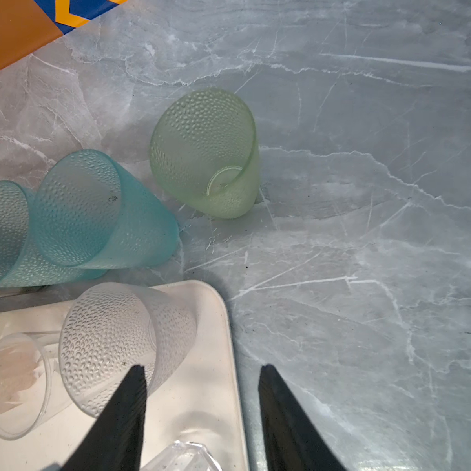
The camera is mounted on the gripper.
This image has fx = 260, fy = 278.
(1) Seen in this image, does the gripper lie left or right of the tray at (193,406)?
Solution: right
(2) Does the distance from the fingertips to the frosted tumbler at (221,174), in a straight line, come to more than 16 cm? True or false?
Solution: true
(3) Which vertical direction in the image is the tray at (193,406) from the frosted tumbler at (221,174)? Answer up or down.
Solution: down
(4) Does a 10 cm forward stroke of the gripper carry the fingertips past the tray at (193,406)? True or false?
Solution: true
